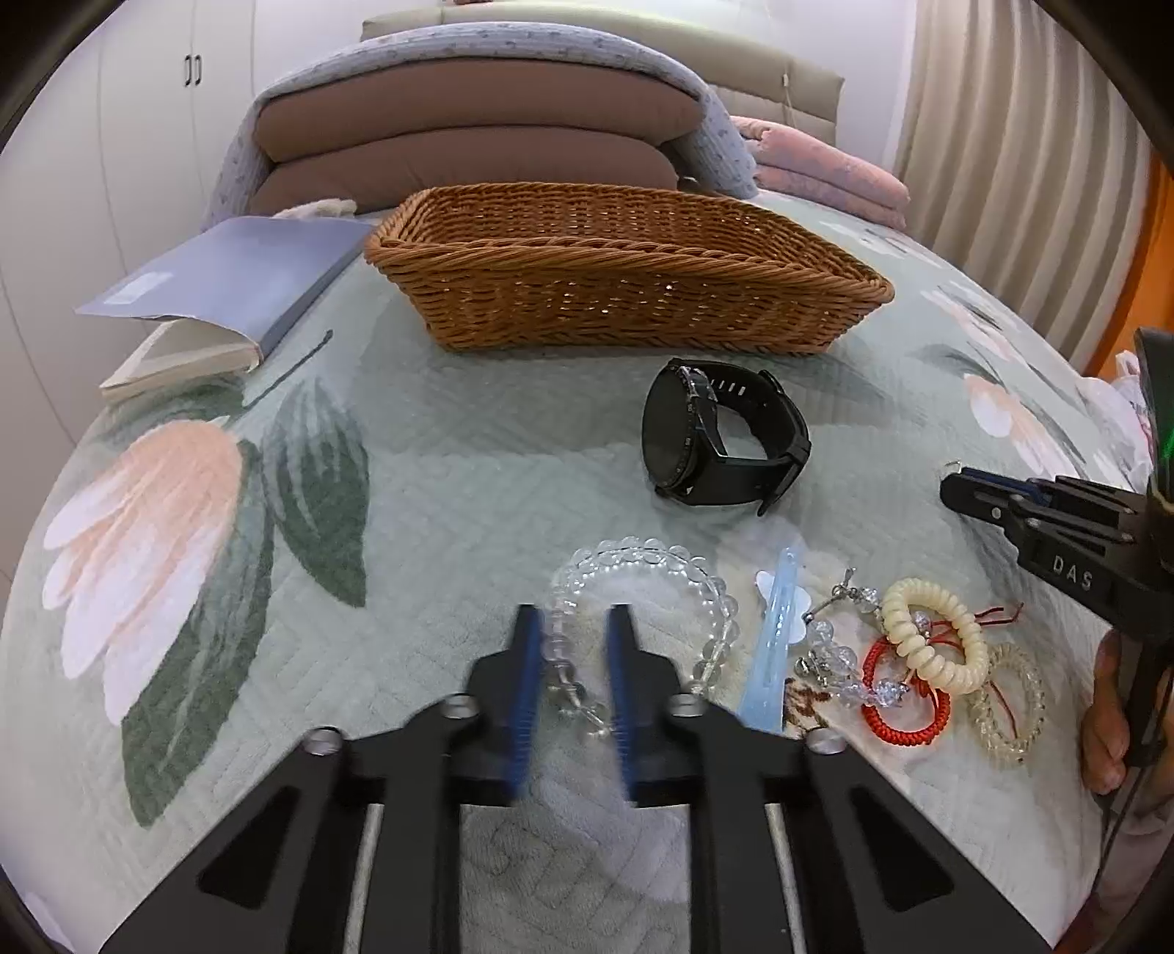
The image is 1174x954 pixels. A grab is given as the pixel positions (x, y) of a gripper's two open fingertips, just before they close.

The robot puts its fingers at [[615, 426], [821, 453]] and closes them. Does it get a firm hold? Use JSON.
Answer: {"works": true}

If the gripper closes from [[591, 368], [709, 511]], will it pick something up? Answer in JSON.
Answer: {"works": false, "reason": "blocked"}

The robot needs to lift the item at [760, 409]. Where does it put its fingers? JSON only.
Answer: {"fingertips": [[623, 399], [824, 481]]}

